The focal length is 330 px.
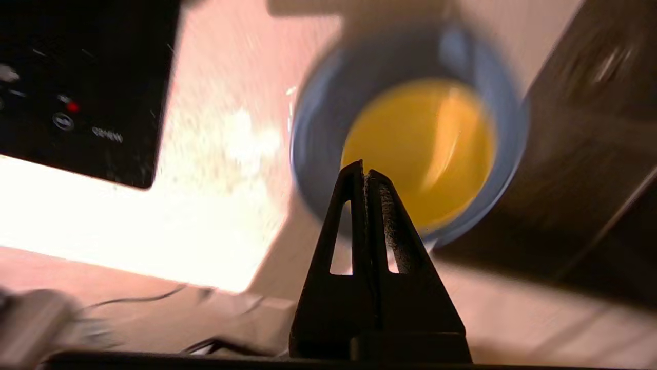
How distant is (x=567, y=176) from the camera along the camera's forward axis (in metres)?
0.60

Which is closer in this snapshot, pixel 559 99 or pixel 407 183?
pixel 407 183

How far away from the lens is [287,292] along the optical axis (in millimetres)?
377

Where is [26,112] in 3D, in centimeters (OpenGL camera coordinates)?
(-24.8, 6.2, -26.8)

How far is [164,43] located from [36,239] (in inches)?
9.10

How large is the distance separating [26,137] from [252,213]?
0.20m

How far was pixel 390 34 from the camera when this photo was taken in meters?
0.27

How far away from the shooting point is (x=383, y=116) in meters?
0.30

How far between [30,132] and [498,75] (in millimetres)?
401

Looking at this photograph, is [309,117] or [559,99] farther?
[559,99]

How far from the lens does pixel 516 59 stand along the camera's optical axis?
0.29 meters

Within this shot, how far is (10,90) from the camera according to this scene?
260 millimetres

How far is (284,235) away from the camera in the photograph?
348mm

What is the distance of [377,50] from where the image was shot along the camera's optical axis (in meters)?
0.28

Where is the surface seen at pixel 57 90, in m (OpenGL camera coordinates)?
(-0.220, 0.079, -0.264)

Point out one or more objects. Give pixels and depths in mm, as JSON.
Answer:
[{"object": "yellow bowl", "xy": [418, 152], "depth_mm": 302}]

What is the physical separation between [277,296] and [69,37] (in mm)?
302
